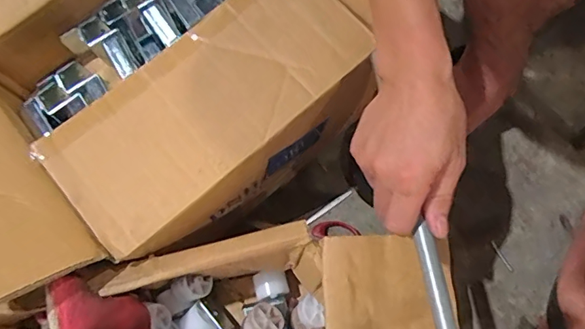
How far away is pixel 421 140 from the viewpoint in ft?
1.12

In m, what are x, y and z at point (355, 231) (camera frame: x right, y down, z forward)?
(0.071, 0.075, 0.533)

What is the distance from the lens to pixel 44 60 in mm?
549

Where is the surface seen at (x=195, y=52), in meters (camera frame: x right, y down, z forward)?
(-0.092, -0.107, 0.459)

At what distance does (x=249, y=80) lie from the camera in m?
0.45

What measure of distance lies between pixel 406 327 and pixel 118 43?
0.40 m

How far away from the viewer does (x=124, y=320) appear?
418mm

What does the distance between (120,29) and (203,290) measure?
293 millimetres

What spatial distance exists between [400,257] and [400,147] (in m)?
0.13

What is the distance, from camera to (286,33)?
0.45 metres

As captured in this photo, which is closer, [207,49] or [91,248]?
[91,248]

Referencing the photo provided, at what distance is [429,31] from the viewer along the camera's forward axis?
1.139 feet

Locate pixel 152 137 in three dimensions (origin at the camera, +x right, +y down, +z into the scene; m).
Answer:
(-0.127, -0.024, 0.435)

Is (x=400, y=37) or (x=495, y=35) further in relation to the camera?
(x=495, y=35)

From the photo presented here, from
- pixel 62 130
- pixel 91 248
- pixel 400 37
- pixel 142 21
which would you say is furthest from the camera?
pixel 142 21

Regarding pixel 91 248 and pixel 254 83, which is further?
pixel 254 83

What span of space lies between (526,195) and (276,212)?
0.29 meters

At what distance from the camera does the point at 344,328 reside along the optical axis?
398mm

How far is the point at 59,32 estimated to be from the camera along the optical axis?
1.761 feet

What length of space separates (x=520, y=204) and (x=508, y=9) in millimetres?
268

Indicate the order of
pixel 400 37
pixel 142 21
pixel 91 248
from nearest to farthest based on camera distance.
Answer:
1. pixel 400 37
2. pixel 91 248
3. pixel 142 21

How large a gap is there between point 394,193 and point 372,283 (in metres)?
0.11

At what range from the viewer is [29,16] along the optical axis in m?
0.50
